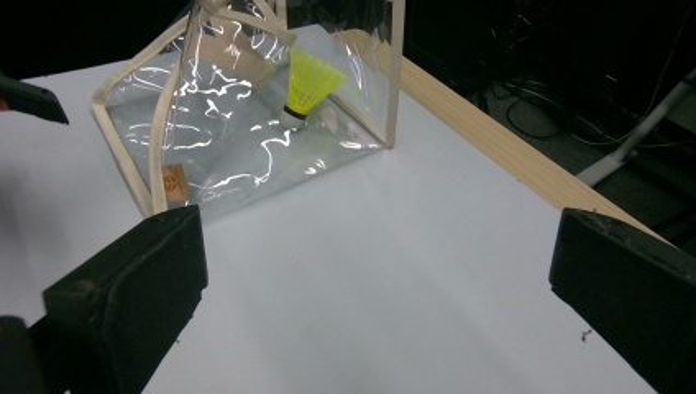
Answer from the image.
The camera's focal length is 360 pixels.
Please report the distance between the lens and pixel (396, 260). Answer in a sentence.
Looking through the camera, pixel (396, 260) is about 0.302 metres away.
What depth does the camera see pixel (66, 371) at? Answer in a sentence.
Pixel (66, 371) is at a depth of 0.054 metres.
Pixel (82, 133) or pixel (278, 293): which one is farther away from the camera? Answer in a sentence.
Out of pixel (82, 133) and pixel (278, 293), the one further from the camera is pixel (82, 133).
what depth is pixel (531, 117) at
Answer in a sentence.
Pixel (531, 117) sits 1.611 metres from the camera.
Pixel (217, 135): more than 0.55 metres from the lens or not?
Nope.
Give the depth of pixel (270, 281) relative to the camera. Answer in a sentence.
The range from the camera to pixel (270, 281) is 0.276 metres.
Measure the straight-line distance from pixel (396, 260) to pixel (82, 133). Answer in a sentence.
The segment joining pixel (396, 260) and pixel (82, 133) has a length of 0.334 metres.
